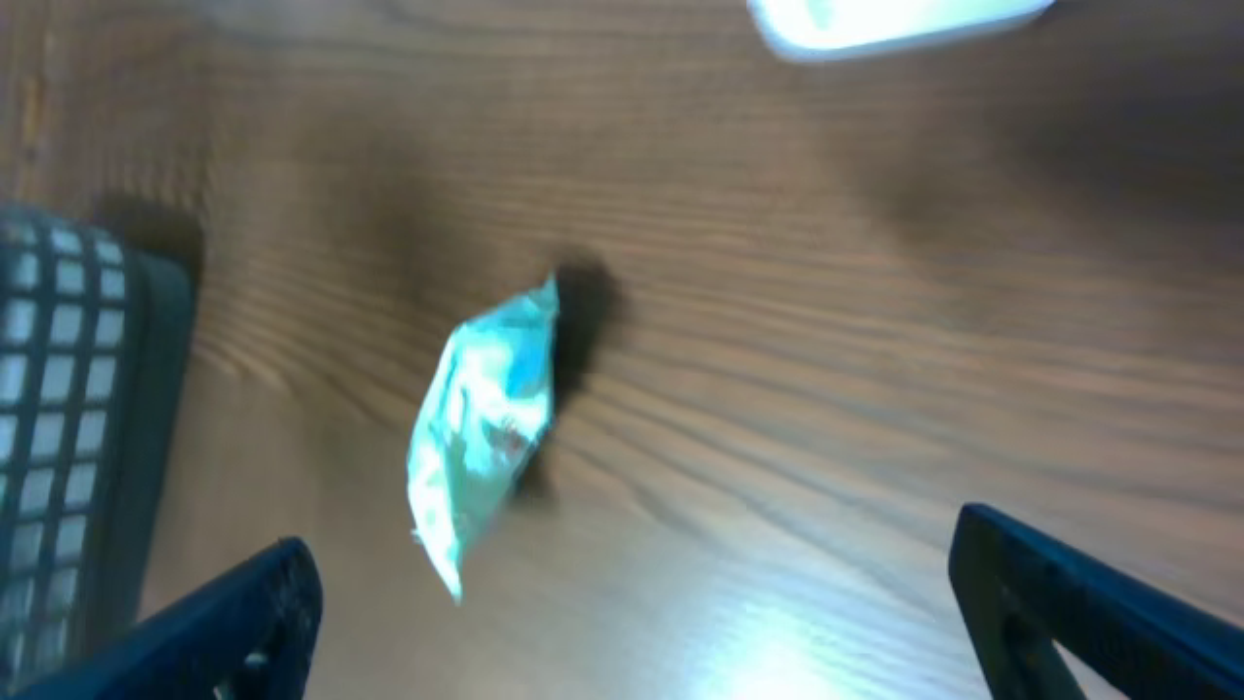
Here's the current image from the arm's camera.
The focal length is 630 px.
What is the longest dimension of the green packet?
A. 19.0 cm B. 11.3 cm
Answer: B.
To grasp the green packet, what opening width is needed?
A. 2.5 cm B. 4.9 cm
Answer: B.
